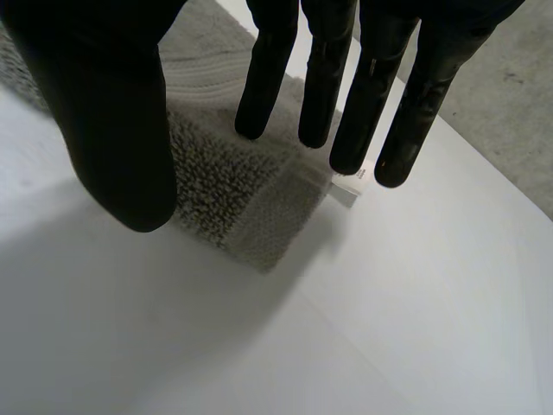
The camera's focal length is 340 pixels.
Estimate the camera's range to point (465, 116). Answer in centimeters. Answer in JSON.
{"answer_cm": 56.3}
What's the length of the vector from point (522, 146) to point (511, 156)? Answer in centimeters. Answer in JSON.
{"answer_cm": 2.2}
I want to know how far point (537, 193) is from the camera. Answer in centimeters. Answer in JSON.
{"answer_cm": 55.2}
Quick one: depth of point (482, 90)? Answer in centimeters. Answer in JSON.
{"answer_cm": 53.7}
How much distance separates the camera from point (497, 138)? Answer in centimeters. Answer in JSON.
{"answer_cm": 55.2}
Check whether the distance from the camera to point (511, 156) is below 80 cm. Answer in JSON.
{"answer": true}
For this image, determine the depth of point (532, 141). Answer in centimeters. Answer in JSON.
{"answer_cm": 53.1}
